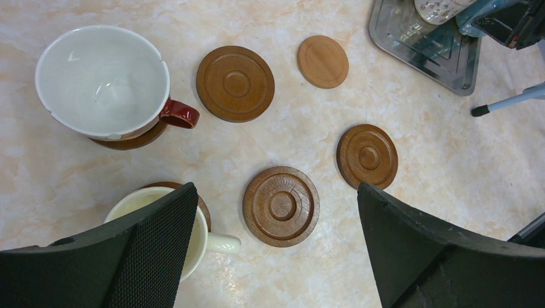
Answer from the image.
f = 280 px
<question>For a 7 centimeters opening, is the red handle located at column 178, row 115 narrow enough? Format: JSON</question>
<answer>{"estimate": true}</answer>
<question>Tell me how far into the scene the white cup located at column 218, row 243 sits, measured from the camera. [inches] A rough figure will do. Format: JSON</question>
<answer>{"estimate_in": 11}</answer>
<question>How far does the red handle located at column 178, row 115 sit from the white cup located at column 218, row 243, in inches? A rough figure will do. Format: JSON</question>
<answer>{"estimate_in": 5}</answer>
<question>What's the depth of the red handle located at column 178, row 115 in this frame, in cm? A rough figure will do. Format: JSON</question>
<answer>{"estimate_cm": 28}</answer>
